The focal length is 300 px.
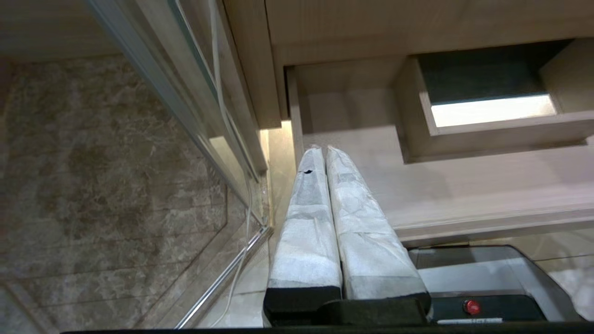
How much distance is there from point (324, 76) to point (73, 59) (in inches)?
38.19

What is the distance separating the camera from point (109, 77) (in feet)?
3.40

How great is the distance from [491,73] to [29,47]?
4.683ft

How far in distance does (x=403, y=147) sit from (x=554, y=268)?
59.7 centimetres

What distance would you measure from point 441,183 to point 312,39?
0.41m

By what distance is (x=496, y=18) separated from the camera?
49.9 cm

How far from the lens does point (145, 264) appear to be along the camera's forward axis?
2.661 feet

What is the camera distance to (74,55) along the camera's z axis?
106.1 centimetres

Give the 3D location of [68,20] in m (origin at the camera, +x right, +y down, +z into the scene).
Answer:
(-0.704, -0.475, 0.936)

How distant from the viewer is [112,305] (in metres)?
0.78

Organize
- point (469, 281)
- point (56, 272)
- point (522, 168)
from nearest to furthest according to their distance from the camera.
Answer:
point (469, 281) < point (522, 168) < point (56, 272)

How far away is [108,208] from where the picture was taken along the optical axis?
34.38 inches

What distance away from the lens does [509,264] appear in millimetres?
604

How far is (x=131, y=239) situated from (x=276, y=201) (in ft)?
1.37

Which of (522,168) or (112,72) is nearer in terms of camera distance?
(522,168)

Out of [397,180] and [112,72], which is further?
[112,72]

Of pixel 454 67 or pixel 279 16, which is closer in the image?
pixel 279 16

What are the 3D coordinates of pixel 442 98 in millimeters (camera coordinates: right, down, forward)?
(365, -181, 736)

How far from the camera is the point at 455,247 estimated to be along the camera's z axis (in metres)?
0.62

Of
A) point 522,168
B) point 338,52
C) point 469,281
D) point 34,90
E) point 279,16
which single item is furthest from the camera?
point 34,90

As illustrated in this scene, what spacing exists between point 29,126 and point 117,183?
1.293 ft

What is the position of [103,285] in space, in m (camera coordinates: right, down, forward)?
(-0.510, 0.304, 0.799)

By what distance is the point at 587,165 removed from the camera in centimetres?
65.9
